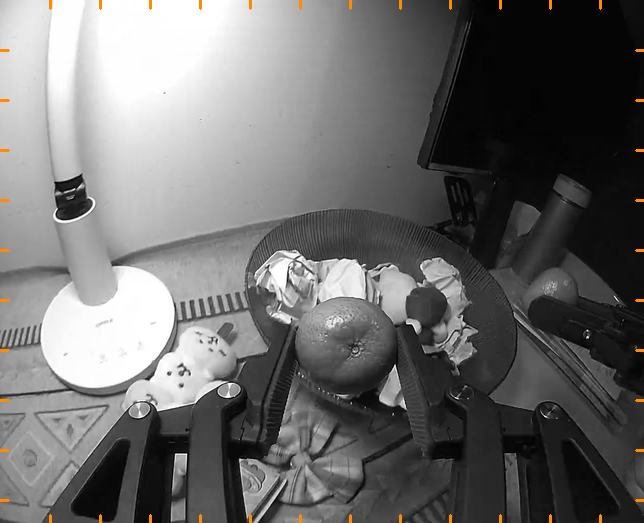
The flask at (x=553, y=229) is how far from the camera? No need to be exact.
Roughly 16 in.
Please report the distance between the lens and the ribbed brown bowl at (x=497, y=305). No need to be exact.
12 in.
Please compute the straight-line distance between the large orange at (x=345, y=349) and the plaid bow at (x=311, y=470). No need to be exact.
Close to 6 in.
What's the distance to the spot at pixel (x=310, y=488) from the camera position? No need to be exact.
That's 7 in.
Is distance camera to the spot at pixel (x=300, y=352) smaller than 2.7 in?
No.
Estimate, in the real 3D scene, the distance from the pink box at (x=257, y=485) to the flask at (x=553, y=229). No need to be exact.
roughly 20 in
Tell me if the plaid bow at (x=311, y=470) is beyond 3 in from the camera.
Yes.
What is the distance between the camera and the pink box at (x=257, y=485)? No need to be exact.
The camera is 7 in from the pink box at (x=257, y=485).
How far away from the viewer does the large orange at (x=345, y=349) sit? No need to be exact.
It's roughly 4 in from the lens.
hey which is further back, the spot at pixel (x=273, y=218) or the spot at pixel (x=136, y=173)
The spot at pixel (x=273, y=218), by depth.
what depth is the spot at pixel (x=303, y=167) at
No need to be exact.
About 15 in from the camera.
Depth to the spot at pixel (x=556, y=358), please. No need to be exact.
The spot at pixel (x=556, y=358) sits about 12 in away.
